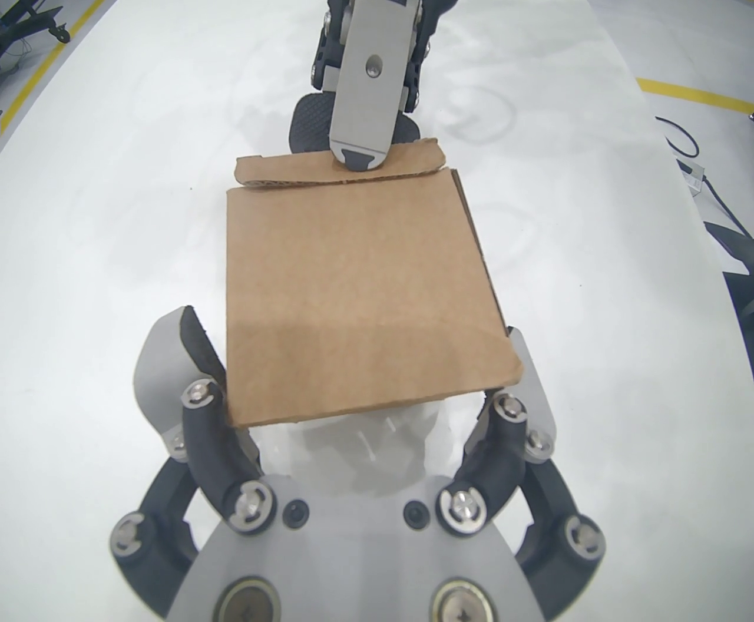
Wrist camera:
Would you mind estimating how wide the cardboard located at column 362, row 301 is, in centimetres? 8.6 centimetres
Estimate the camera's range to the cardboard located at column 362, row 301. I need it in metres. 0.091 metres
